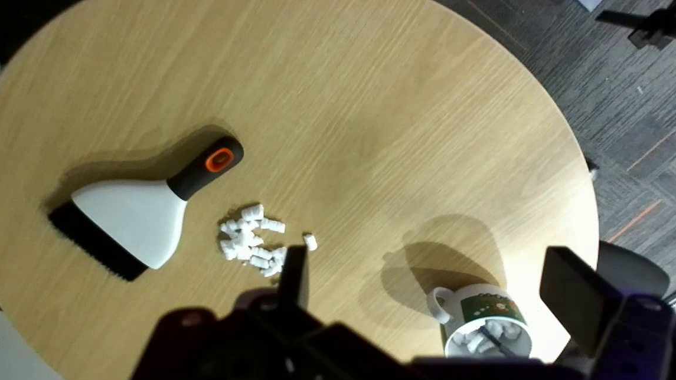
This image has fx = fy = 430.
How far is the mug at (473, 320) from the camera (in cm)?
54.9
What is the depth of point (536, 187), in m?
0.555
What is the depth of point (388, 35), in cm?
46.4
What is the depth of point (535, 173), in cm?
54.2
